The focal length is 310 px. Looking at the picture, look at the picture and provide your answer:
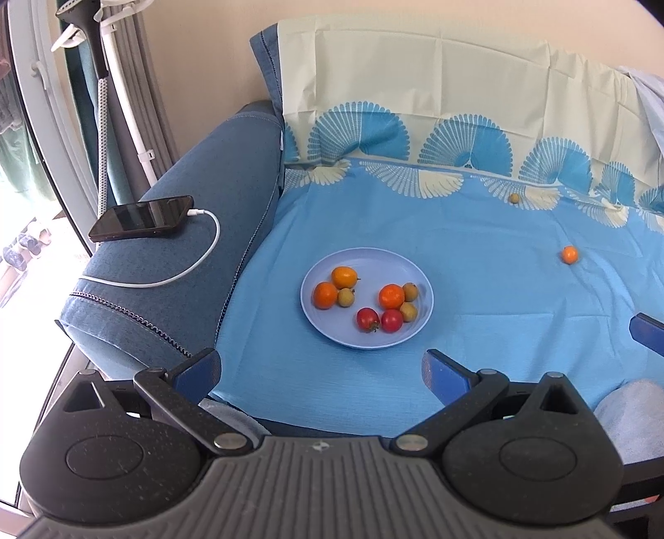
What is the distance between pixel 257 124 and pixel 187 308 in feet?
1.658

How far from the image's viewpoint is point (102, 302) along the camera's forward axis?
0.867ft

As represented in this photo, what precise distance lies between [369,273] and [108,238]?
1.255 feet

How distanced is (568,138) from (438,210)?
480 mm

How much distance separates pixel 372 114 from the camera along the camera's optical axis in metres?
0.641

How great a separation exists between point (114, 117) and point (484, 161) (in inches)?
38.35

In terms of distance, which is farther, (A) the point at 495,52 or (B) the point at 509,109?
(B) the point at 509,109

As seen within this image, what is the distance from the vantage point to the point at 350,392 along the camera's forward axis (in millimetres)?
349

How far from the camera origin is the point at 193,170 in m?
0.462

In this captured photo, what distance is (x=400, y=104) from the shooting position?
622 millimetres

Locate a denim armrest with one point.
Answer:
(199,265)

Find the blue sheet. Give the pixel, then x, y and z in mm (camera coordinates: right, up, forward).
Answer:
(477, 265), at (264, 20, 487)

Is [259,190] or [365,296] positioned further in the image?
[259,190]

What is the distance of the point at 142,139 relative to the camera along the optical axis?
0.660m

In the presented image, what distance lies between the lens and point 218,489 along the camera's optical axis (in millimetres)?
42

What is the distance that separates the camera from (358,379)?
0.360m

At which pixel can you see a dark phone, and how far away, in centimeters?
[140, 218], 35.0 centimeters

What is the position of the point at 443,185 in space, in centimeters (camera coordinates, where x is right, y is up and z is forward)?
(27.8, 21.5, 66.0)

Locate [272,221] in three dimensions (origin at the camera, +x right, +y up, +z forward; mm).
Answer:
(-104, 112, 607)

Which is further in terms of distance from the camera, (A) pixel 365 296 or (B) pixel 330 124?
(B) pixel 330 124
